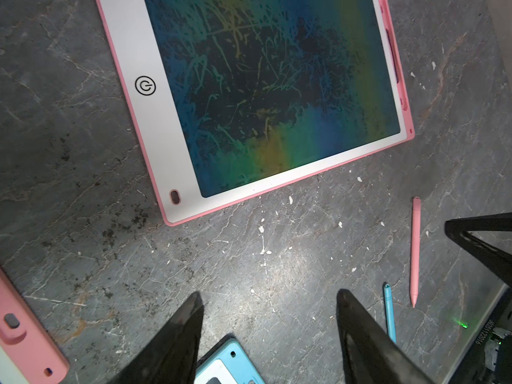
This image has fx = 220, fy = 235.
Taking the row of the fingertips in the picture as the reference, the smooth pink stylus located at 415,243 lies above it.
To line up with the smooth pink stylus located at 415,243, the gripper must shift right.
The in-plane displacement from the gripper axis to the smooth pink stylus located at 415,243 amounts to 17cm to the right and 9cm down.
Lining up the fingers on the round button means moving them 9cm to the left and 8cm up.
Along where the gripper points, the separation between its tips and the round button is 10cm.
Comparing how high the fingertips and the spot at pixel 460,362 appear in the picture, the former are higher.
